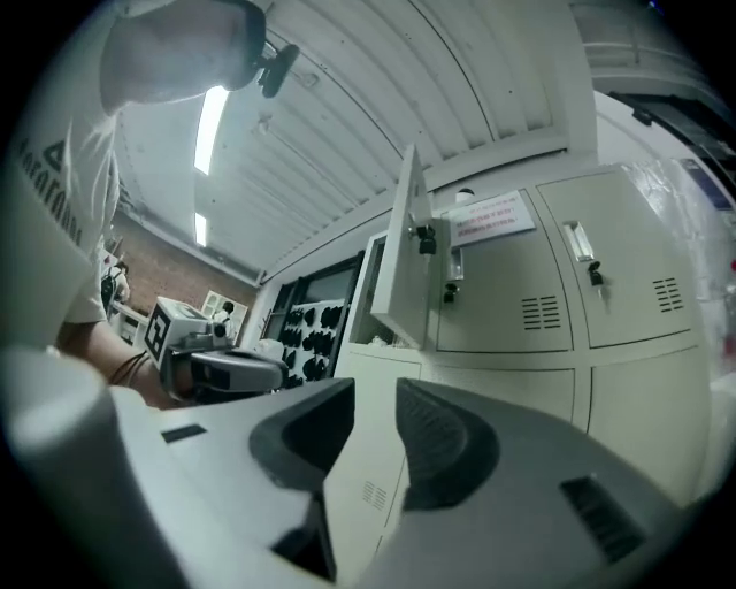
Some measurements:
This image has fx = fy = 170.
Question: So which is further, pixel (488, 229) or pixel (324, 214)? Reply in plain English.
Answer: I think pixel (324, 214).

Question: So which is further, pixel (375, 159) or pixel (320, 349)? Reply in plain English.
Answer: I think pixel (320, 349).

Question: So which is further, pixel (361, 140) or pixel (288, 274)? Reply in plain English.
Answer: I think pixel (288, 274).

